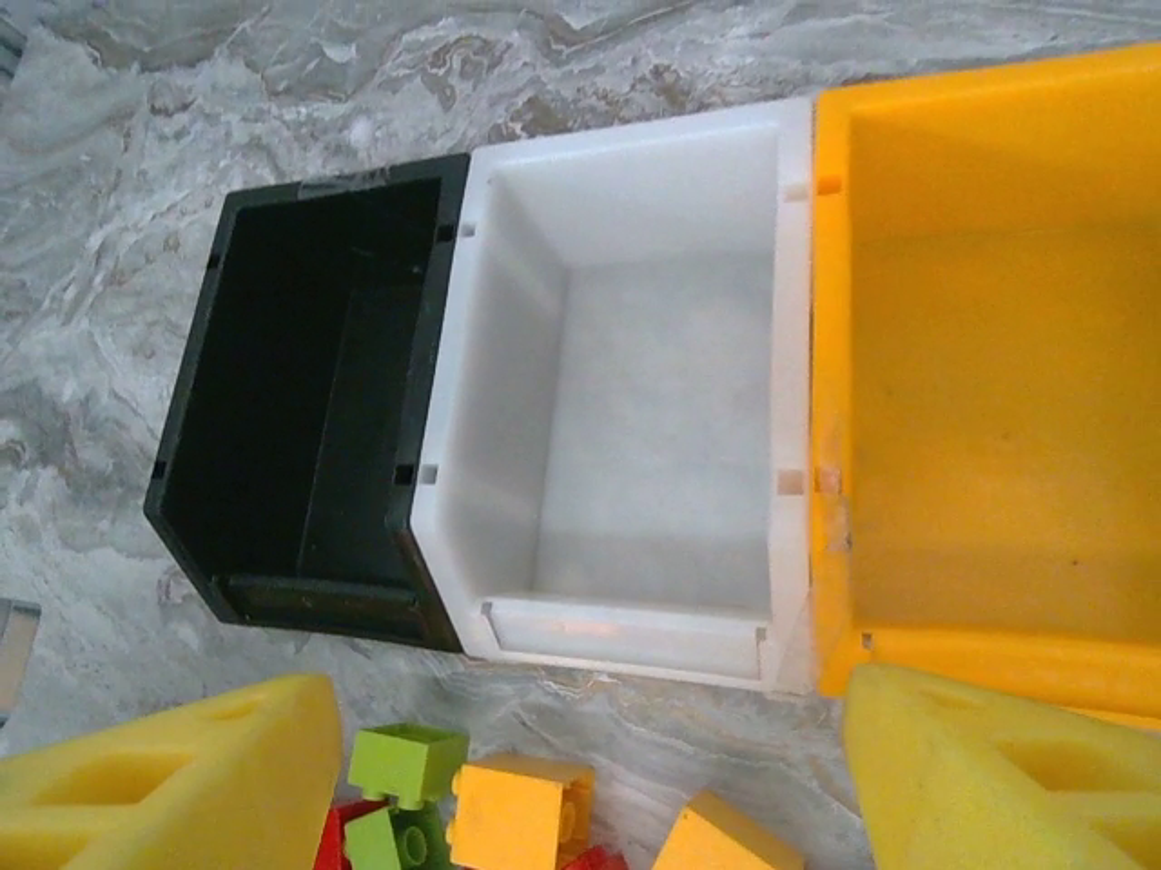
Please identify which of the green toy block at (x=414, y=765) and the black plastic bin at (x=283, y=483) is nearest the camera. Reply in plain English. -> The green toy block.
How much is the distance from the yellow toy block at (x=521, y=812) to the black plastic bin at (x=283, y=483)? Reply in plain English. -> My estimate is 17.7 centimetres.
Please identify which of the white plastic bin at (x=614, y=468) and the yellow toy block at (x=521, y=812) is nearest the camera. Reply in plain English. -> The yellow toy block is closer to the camera.
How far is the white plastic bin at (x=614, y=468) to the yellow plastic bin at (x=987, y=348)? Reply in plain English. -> It's about 14.4 centimetres.
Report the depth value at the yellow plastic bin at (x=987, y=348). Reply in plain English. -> It's 25.0 centimetres away.
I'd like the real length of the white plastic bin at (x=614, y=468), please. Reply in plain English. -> 18.2 centimetres, roughly.
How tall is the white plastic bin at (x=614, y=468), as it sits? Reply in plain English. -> Its top is 7.9 centimetres up.
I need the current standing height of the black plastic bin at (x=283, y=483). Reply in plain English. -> Its top is 7.9 centimetres up.
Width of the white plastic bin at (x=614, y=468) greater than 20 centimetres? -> No
